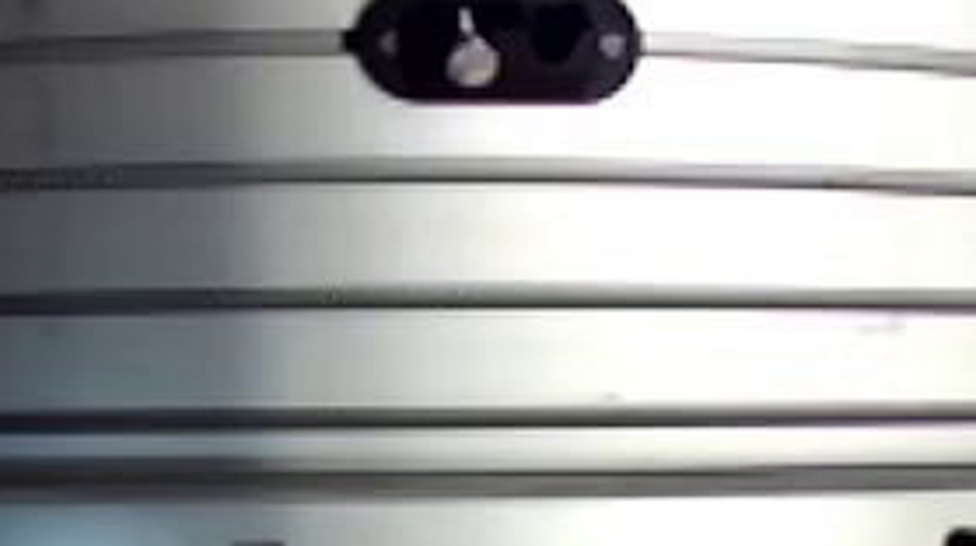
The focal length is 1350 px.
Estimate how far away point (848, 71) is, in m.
0.492
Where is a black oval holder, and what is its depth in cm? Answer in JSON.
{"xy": [498, 40], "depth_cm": 47.3}
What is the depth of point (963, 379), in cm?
53.7
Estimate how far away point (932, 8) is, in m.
0.482
